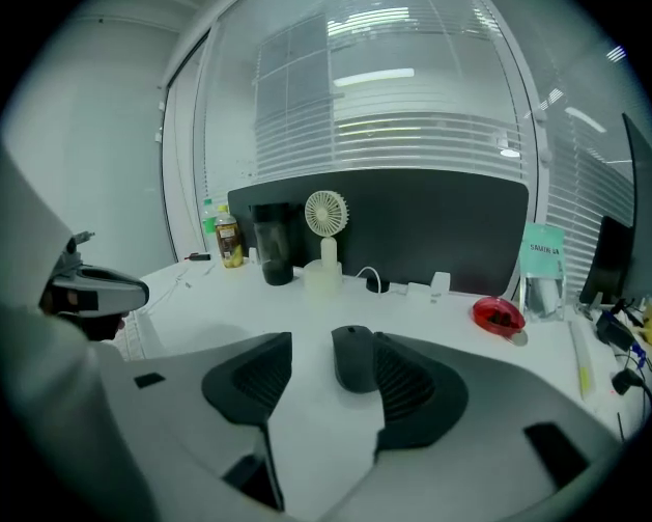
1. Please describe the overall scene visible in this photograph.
The photograph shows a white desk in an office, viewed through a wide-angle lens with dark gripper fingers in the foreground. Various personal items, including drink containers and a small fan, are arranged in front of a wide dark panel. Behind the desk are glass panes with horizontal blinds and reflections of ceiling lights.
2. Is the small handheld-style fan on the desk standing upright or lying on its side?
The fan is standing upright.
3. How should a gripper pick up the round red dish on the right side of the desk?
It should grasp the dish gently by its rim and keep it level so that the contents do not spill.
4. how far away is the mouse located at (x=352, y=357) from the camera in this shot
Give it in inches.
6.6
5. For the spot at pixel (x=363, y=186) and the spot at pixel (x=336, y=140), which is farther from the camera?
spot at pixel (x=336, y=140)
6. please estimate depth for the spot at pixel (x=211, y=323)
Give it in inches.
9.8
7. What distance is the spot at pixel (x=313, y=314) from the camera at in inches?
11.0
